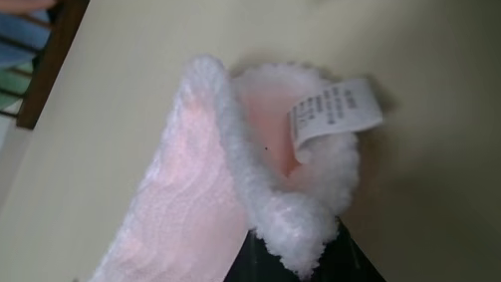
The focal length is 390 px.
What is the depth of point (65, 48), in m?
0.40
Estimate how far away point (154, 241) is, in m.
0.16
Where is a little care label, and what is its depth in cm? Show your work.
Pixel: (345, 108)
Edges: (292, 137), (373, 94)
Apparent span = sqrt((373 - 292)^2 + (137 - 94)^2) = 92 px
Real span: about 2.3 cm
Depth = focal length * real span / apparent span = 390 * 2.3 / 92 = 9.7 cm
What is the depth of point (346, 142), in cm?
9.6
